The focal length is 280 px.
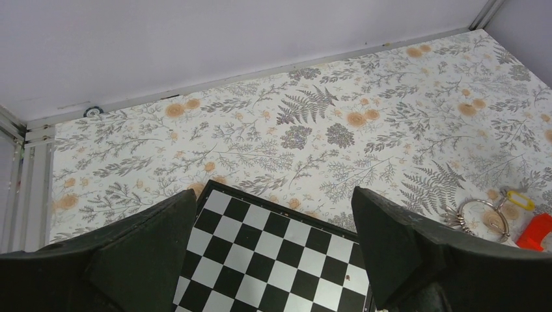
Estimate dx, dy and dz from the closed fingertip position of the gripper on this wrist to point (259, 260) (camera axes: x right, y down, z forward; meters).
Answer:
(-0.025, 0.136, 0.278)

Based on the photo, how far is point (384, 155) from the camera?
0.557 metres

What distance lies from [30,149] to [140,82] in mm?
249

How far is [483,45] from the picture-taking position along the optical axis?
29.49 inches

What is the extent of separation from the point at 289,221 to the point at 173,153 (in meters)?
0.263

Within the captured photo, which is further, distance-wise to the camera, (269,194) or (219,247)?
(269,194)

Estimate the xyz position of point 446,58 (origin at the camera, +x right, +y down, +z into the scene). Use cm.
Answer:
(43.6, -26.0, 71.5)

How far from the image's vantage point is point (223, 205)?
47.0cm

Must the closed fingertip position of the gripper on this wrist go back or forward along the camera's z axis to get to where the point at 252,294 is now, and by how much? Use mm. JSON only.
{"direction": "forward", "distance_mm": 253}

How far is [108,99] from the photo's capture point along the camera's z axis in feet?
1.987

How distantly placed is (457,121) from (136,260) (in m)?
0.692

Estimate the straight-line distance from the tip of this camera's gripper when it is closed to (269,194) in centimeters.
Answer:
36.0

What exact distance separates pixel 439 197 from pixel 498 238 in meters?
0.111

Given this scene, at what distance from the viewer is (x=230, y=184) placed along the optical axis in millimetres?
513

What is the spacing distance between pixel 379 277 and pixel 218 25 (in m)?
0.564

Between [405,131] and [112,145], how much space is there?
1.960ft

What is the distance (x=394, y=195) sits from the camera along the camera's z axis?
1.682 ft

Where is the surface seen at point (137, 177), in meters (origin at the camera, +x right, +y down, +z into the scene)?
(-0.257, 0.033, 0.513)

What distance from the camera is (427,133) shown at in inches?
23.18

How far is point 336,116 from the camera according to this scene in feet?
1.979

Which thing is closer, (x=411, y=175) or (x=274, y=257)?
(x=274, y=257)

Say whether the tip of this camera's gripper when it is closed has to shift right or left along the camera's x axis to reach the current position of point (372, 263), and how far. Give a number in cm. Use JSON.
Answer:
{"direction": "right", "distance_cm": 4.2}

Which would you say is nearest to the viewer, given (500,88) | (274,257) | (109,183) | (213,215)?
(274,257)

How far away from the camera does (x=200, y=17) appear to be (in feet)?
1.726

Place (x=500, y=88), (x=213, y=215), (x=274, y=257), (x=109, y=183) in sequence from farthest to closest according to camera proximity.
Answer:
(x=500, y=88) → (x=109, y=183) → (x=213, y=215) → (x=274, y=257)

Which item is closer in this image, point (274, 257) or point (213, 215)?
point (274, 257)

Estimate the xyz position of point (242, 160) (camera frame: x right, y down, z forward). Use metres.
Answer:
(-0.067, 0.002, 0.539)
